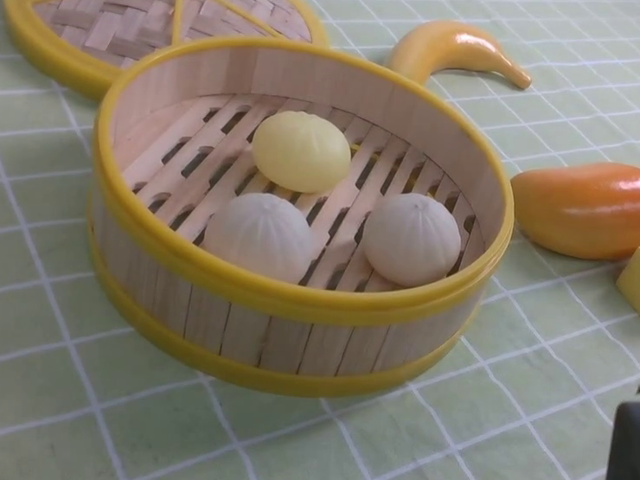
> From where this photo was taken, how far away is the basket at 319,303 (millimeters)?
Close to 327 mm.
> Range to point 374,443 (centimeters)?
35.8 cm or so.
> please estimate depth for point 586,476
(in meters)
I'd say 0.375 m.
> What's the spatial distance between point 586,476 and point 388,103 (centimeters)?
My estimate is 24.5 cm.
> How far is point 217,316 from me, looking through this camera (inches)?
That's 13.4 in.
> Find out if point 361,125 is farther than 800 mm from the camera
no
